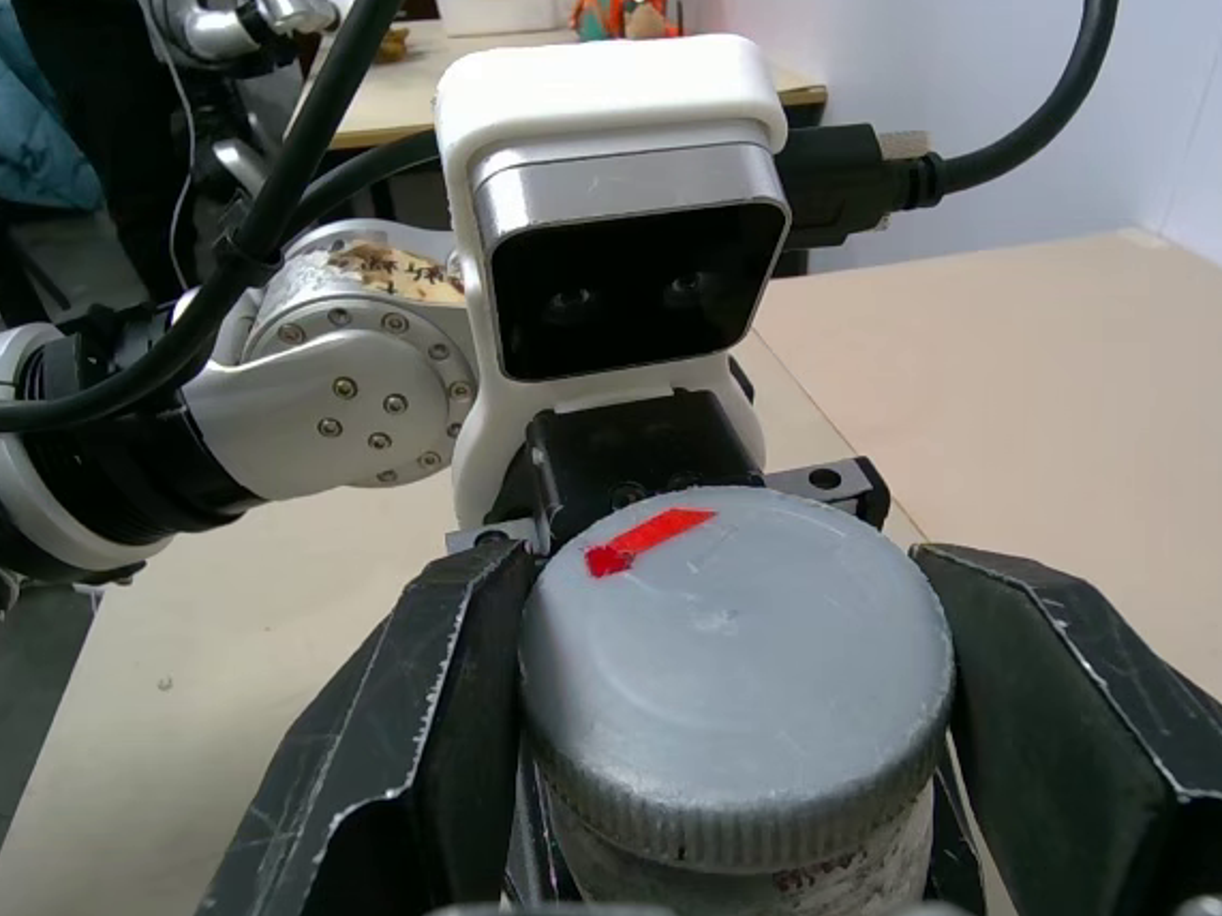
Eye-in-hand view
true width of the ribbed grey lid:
4.3 centimetres.
